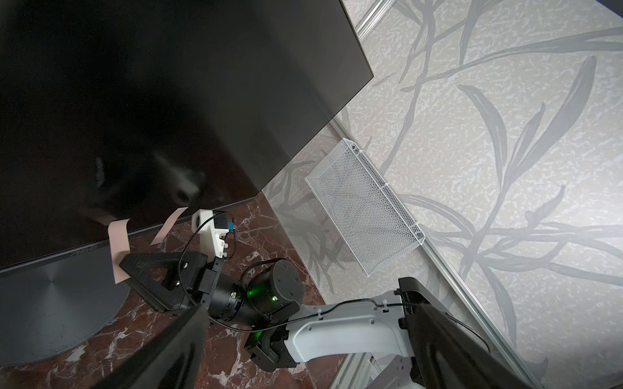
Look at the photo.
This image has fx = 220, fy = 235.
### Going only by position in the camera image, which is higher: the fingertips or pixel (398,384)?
The fingertips

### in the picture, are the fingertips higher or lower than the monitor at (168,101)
Lower

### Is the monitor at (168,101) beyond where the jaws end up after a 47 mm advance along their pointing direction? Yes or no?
Yes

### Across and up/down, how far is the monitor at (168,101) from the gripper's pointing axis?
Left by 10.8 cm / up by 7.1 cm

